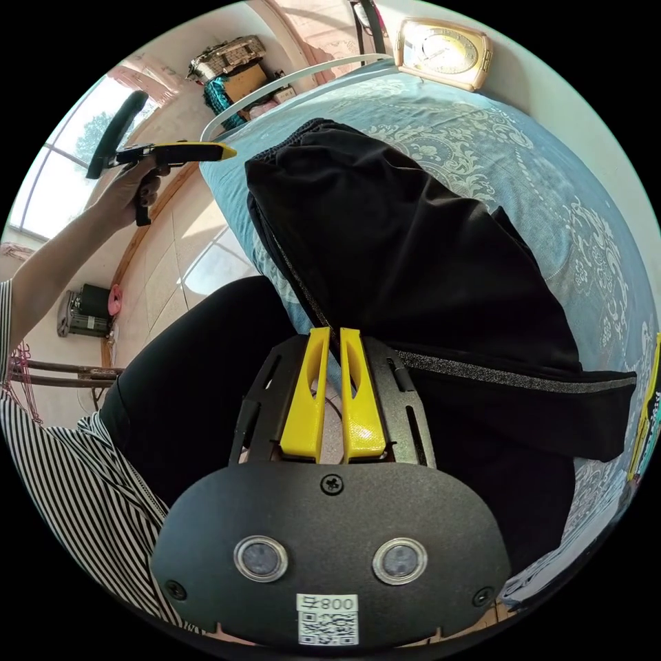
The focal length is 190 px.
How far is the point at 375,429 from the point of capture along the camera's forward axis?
6.6 centimetres

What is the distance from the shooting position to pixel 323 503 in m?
0.040

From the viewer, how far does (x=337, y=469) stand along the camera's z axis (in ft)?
0.158

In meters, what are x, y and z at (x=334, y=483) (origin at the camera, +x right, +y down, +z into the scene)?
(0.001, 0.042, 0.047)

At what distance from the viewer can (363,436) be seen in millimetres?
64

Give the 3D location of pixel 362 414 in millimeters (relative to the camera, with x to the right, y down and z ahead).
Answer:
(11, 29, 71)

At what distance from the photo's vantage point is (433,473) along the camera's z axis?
0.045 metres

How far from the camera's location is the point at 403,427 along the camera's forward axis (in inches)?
2.58

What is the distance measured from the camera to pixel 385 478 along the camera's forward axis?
0.149 feet

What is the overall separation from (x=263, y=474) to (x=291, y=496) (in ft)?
0.034

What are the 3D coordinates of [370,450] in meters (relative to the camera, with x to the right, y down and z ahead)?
(0.013, 0.039, 0.060)

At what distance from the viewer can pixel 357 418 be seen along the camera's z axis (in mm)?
69

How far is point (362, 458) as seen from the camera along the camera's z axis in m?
0.060
